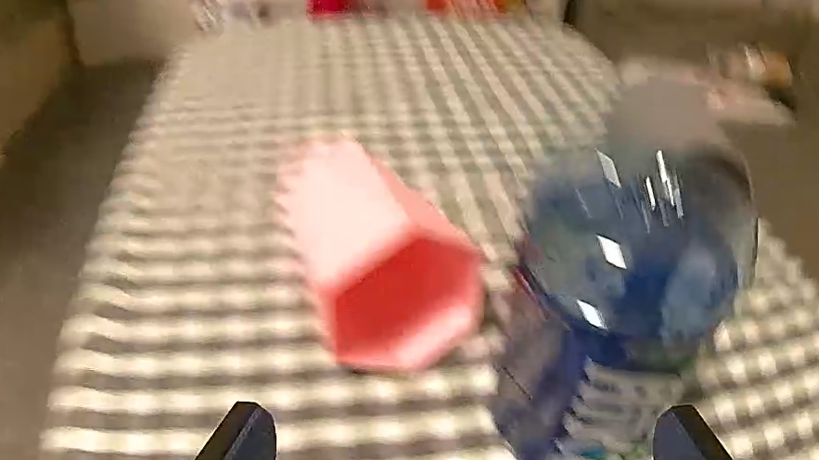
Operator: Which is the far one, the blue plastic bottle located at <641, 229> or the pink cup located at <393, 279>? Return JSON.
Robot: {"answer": "pink cup"}
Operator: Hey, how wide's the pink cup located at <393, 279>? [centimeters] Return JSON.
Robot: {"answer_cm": 5.6}
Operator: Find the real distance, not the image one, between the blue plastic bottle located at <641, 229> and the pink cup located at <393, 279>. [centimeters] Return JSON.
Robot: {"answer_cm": 9.5}
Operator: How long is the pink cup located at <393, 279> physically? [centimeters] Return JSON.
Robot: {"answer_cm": 10.4}
